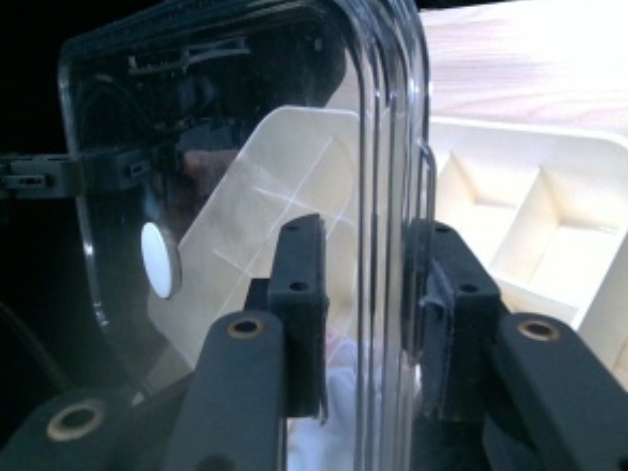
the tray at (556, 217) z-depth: 25.4 cm
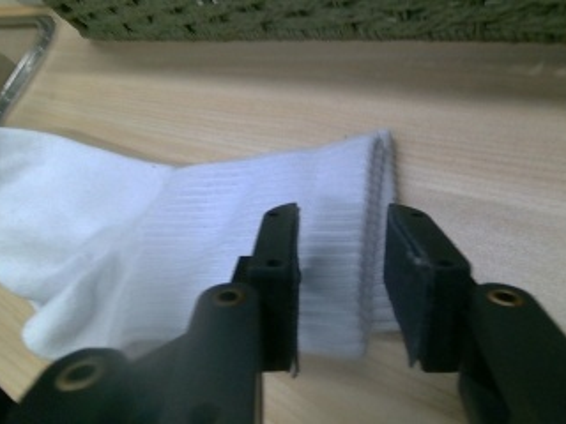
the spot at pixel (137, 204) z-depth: 18.1 cm
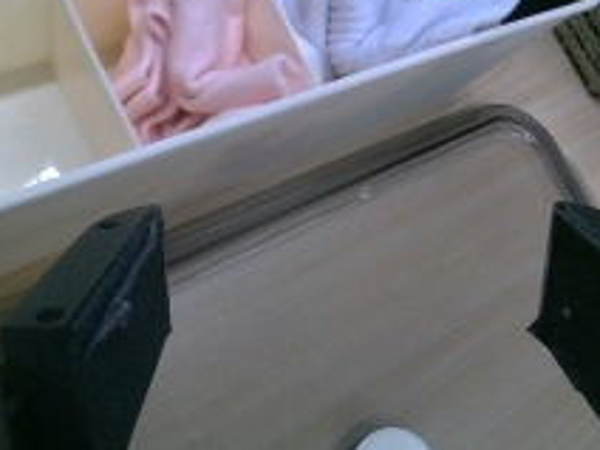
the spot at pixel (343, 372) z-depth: 21.1 cm
